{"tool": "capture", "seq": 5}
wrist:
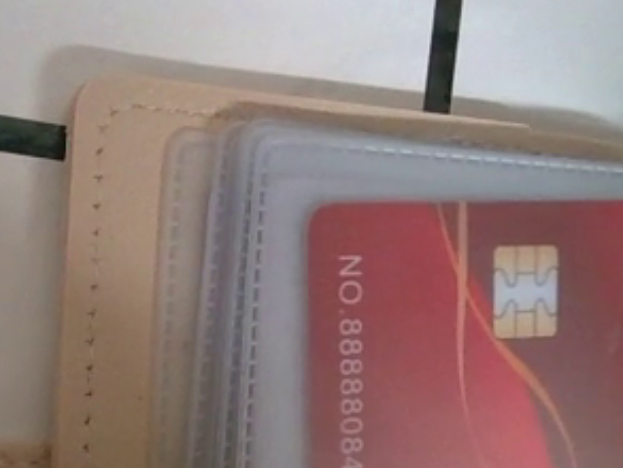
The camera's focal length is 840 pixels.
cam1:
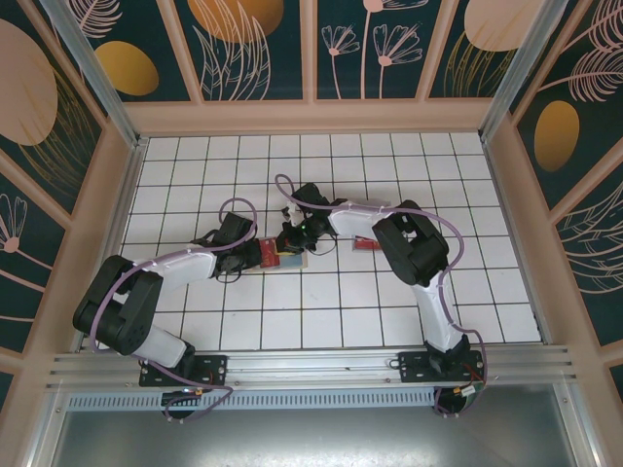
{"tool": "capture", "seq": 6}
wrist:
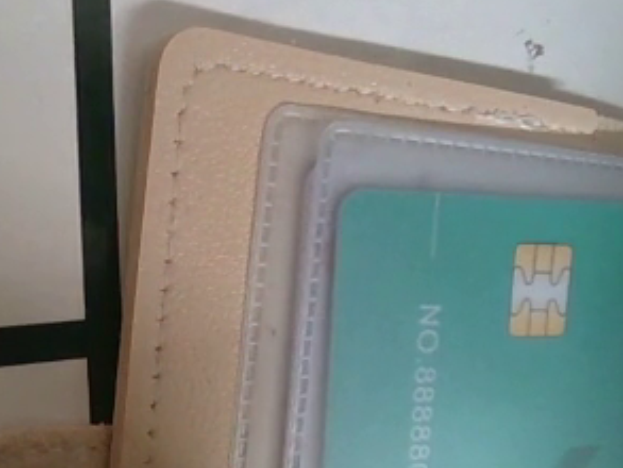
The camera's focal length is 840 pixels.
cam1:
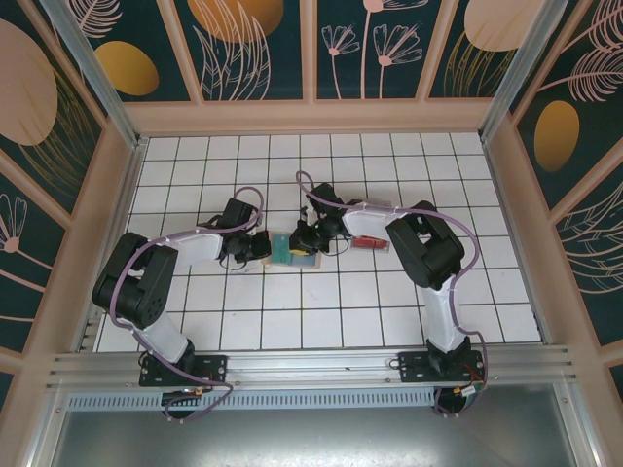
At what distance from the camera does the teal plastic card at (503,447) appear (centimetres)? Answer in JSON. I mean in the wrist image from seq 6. {"estimate_cm": 10.2}
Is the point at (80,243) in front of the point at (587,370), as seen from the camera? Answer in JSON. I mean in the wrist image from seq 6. {"estimate": true}
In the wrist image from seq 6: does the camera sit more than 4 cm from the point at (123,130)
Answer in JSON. {"estimate": true}
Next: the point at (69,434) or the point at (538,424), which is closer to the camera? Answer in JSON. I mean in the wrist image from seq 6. {"estimate": "point at (69,434)"}
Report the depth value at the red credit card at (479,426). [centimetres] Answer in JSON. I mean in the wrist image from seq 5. {"estimate_cm": 9.9}
